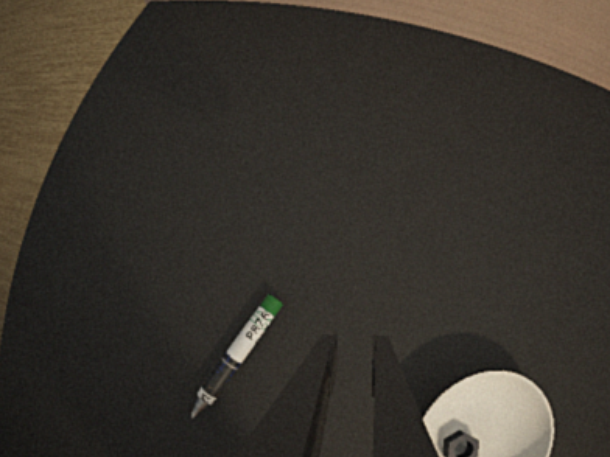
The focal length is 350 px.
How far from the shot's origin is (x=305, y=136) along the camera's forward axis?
40.2 cm

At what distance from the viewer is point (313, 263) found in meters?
0.354

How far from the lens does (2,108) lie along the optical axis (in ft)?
4.809

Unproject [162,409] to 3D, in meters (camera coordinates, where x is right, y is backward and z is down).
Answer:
(-0.153, -0.310, 0.182)

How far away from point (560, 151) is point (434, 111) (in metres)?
0.198

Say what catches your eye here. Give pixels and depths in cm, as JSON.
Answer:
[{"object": "nut", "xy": [466, 453], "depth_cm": 27.4}, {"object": "marker", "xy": [237, 353], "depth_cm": 31.1}, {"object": "bowl", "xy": [501, 432], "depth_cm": 28.2}]

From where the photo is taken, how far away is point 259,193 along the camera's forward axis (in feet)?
1.246

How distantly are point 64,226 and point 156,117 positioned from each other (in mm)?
182

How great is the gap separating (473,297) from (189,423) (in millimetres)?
323

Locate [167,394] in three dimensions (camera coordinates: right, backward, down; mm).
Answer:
(-146, -315, 166)

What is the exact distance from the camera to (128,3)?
1.666m

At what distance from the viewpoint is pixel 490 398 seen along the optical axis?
29.3 centimetres

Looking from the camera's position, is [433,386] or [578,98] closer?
[433,386]

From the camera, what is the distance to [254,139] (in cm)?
40.2

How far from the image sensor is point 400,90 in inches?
16.62

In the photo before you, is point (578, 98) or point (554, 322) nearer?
point (554, 322)

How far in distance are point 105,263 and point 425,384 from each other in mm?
367
